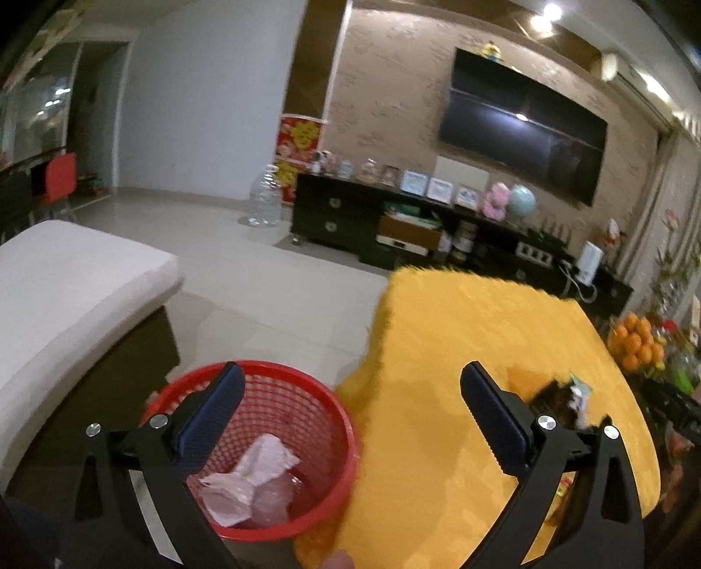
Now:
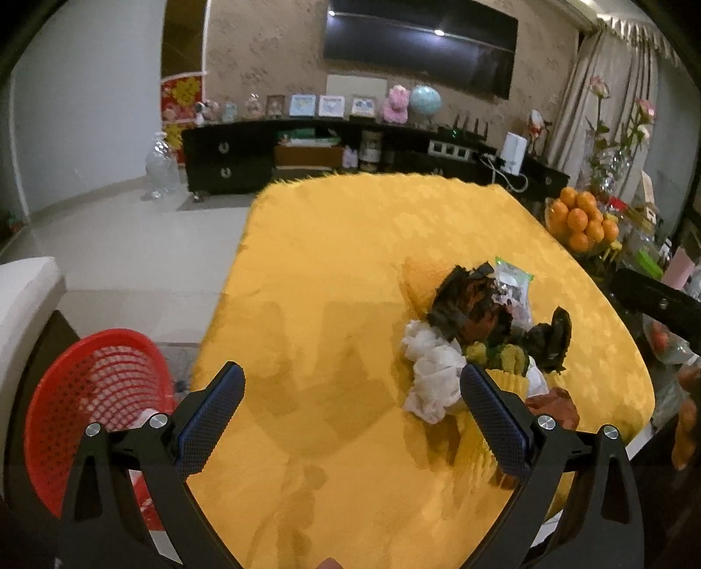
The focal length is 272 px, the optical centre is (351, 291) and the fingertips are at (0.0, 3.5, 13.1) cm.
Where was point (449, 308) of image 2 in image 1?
[542, 406]
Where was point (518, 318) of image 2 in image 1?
[579, 419]
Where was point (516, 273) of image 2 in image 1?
[582, 386]
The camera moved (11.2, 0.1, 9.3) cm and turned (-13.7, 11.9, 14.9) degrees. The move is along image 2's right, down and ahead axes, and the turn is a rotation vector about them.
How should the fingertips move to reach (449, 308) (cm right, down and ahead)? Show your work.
In image 1: (542, 406)
Lens distortion: too large to triangulate
Depth: about 22.5 cm
Right of the camera: about 8.5 cm
Down from the camera: about 1.4 cm
From the fingertips = (right, down, depth) - fingertips = (8.5, 1.4, 22.5) - (0.0, 3.5, 13.1) = (8.5, -2.1, 9.4) cm
Would the fingertips close on that exact spot? no
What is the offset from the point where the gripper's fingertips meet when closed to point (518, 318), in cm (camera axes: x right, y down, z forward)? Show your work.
In image 1: (579, 419)
Lens distortion: too large to triangulate
Depth: about 24.9 cm
Right of the camera: about 17.7 cm
Down from the camera: about 2.9 cm
From the fingertips = (right, down, depth) - fingertips = (17.7, 2.9, 24.9) - (0.0, 3.5, 13.1) = (17.7, -0.6, 11.8) cm
Would the fingertips close on that exact spot? no
